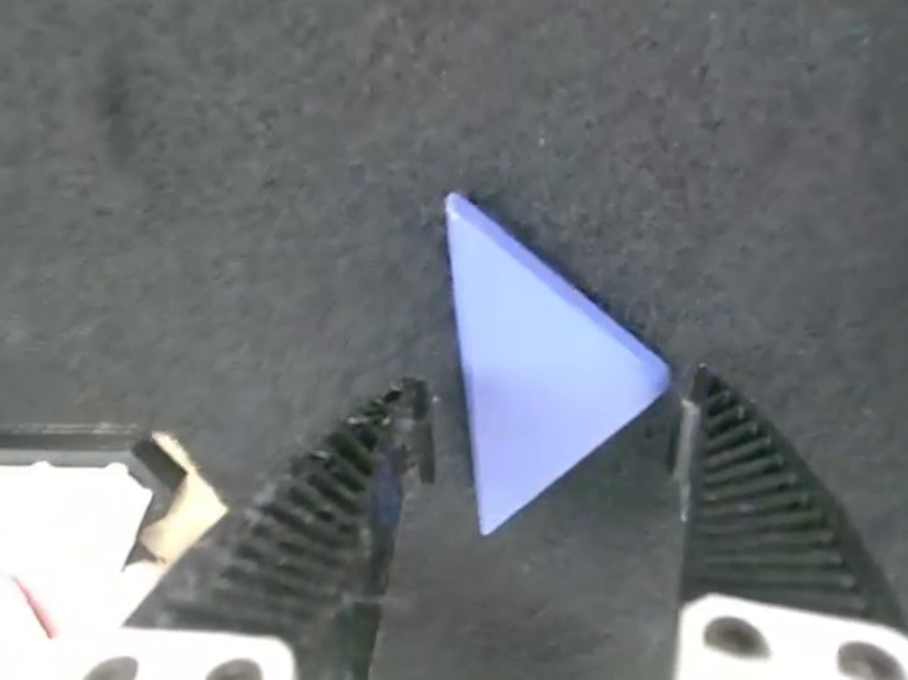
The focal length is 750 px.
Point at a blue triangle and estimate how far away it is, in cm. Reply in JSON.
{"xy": [532, 335], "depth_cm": 12.6}
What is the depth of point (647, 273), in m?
0.12
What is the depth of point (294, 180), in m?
0.12
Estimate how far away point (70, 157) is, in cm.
11.7
